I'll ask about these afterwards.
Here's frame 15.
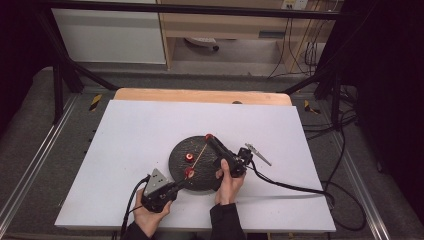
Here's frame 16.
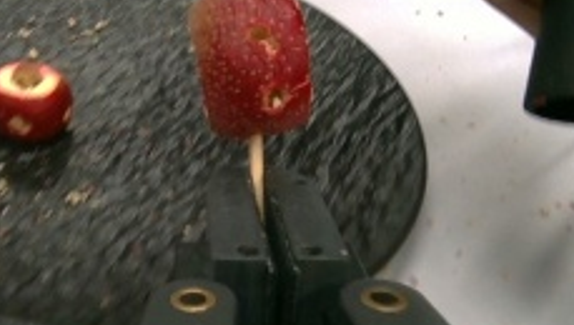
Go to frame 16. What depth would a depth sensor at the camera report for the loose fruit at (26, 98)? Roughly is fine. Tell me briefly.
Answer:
Somewhere near 17 centimeters.
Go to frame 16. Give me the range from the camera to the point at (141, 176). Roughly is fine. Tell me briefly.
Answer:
Estimated at 18 centimeters.
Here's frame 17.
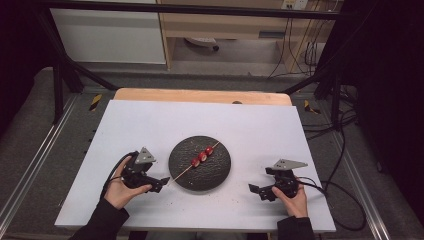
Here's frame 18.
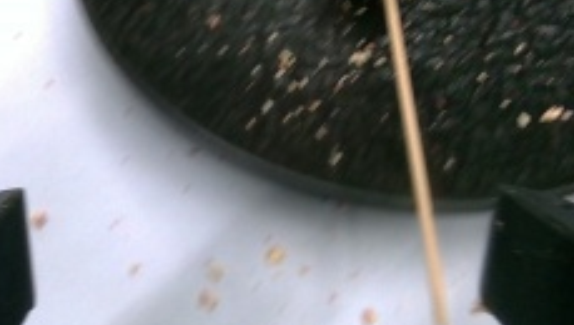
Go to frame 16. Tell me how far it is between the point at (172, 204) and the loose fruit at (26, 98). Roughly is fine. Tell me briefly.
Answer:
Around 6 centimeters, point to point.
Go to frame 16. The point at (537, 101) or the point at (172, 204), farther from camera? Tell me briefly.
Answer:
the point at (172, 204)
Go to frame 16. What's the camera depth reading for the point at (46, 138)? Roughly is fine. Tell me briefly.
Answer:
Approximately 18 centimeters.
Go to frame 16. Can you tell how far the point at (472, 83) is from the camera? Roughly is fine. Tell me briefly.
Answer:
29 centimeters, roughly.
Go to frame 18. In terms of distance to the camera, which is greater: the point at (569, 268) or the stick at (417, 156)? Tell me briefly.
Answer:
The more distant is the stick at (417, 156).
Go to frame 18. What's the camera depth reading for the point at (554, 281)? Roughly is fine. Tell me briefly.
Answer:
I'd say 9 centimeters.
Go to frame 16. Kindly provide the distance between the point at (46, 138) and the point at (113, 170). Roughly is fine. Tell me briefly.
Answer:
approx 3 centimeters
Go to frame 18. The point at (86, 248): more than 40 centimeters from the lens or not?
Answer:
nope
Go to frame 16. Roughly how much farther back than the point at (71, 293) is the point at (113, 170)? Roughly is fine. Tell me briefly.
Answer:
Something like 5 centimeters.
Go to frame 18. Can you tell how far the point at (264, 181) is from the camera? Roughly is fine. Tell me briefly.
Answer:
Depth: 16 centimeters.
